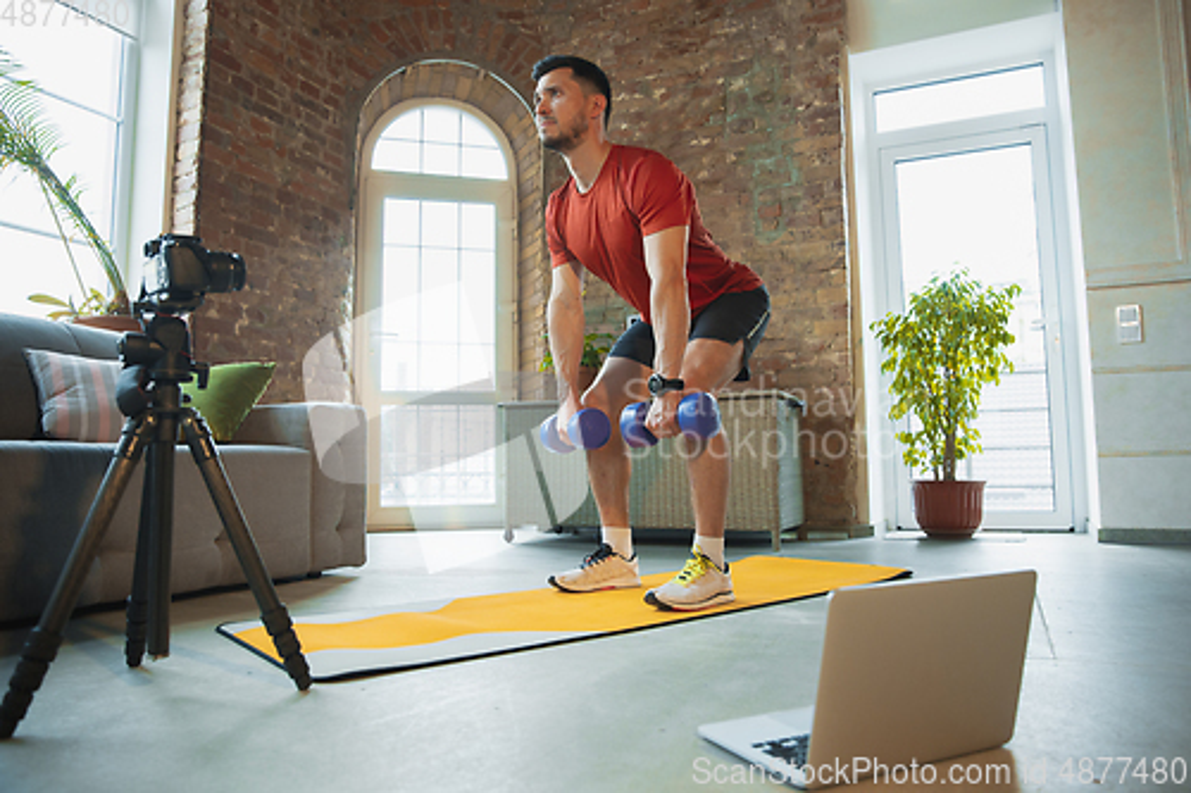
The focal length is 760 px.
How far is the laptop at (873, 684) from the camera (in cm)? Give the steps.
Endpoints: (699, 727), (1021, 684)
Real span ≈ 36.7 cm
Span in the image = sqrt((1021 - 699)^2 + (727 - 684)^2) = 325 px
Depth = focal length * real span / span in the image = 760 * 36.7 / 325 = 85.8 cm
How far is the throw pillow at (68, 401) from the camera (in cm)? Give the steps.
Endpoints: (28, 364), (121, 364)
Real span ≈ 27.7 cm
Span in the image = 121 - 28 = 93 px
Depth = focal length * real span / span in the image = 760 * 27.7 / 93 = 226.4 cm
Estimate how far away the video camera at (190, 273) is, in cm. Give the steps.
Endpoints: (144, 273), (246, 273)
Real span ≈ 17.3 cm
Span in the image = 246 - 144 = 102 px
Depth = focal length * real span / span in the image = 760 * 17.3 / 102 = 128.9 cm
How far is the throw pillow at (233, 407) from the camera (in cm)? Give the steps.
Endpoints: (198, 412), (276, 363)
Real span ≈ 31.2 cm
Span in the image = sqrt((276 - 198)^2 + (412 - 363)^2) = 92 px
Depth = focal length * real span / span in the image = 760 * 31.2 / 92 = 257.7 cm
